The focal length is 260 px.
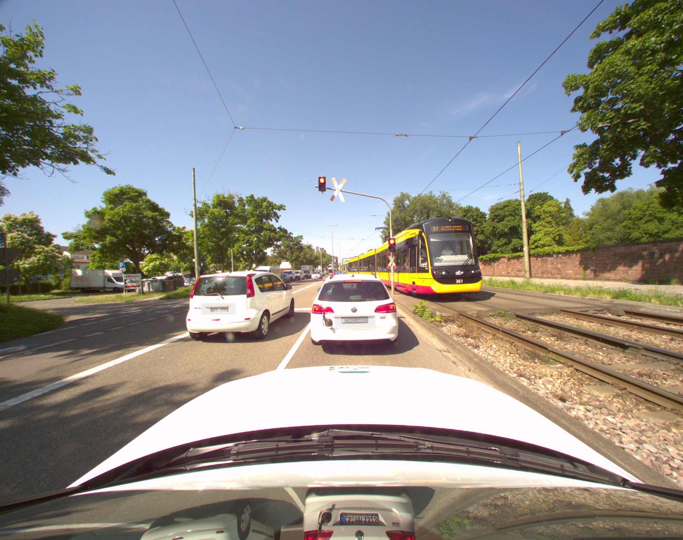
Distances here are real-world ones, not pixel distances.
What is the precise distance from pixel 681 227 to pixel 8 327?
258 feet

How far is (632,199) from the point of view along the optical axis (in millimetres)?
57517

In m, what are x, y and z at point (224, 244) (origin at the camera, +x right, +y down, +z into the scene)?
(-11.29, -2.20, 23.60)

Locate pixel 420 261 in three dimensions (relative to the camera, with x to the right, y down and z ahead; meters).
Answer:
(3.27, -0.32, 11.31)

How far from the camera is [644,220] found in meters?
49.6

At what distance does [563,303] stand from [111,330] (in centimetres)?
1431

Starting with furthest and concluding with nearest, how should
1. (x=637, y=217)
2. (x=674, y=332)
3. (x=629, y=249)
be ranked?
(x=637, y=217)
(x=629, y=249)
(x=674, y=332)

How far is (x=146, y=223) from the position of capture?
2179 centimetres

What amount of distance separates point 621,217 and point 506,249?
24.4 meters

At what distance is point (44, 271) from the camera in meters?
28.6

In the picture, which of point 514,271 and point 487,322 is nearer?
point 487,322

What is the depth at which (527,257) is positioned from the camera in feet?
65.5

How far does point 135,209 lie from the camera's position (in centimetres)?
2114

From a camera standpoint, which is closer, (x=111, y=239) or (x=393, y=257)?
(x=393, y=257)

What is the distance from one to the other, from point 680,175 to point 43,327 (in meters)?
24.1

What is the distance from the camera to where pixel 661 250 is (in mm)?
11874

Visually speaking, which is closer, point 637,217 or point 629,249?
point 629,249

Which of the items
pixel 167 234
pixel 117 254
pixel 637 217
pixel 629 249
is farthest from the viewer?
pixel 637 217

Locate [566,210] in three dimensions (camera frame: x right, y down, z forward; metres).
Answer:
(63.16, -16.44, 73.25)

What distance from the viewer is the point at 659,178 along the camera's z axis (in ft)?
35.4

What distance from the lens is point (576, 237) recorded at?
6200 centimetres

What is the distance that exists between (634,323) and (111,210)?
3106 centimetres

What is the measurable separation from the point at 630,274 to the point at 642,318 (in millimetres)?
9621
